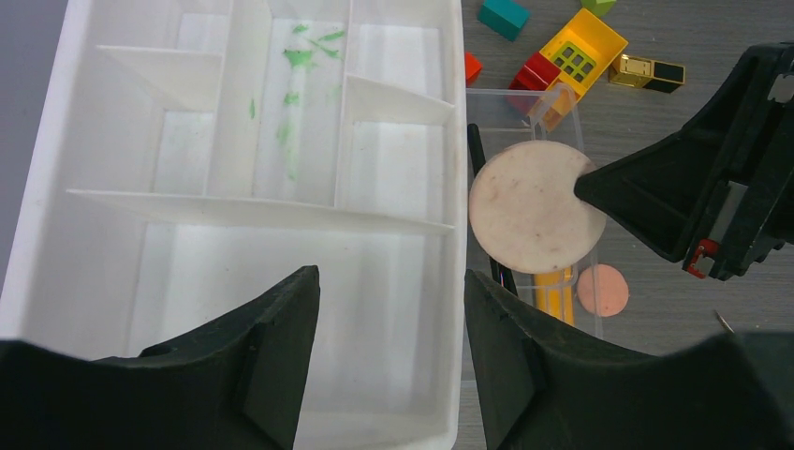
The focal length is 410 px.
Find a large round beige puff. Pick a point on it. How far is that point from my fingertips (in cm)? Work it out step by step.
Where the fingertips would meet: at (390, 276), depth: about 14.9 cm
Large round beige puff: at (536, 227), depth: about 26.6 cm
Forward = object depth - fingertip depth = 26.6 - 14.9 = 11.7 cm
Right of the fingertips: about 9.4 cm
Down from the fingertips: about -1.8 cm
Distance = sqrt(forward^2 + right^2 + down^2) = sqrt(11.7^2 + 9.4^2 + (-1.8)^2) = 15.1 cm
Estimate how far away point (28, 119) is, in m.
0.369
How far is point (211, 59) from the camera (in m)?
0.188
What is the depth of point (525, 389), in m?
0.078
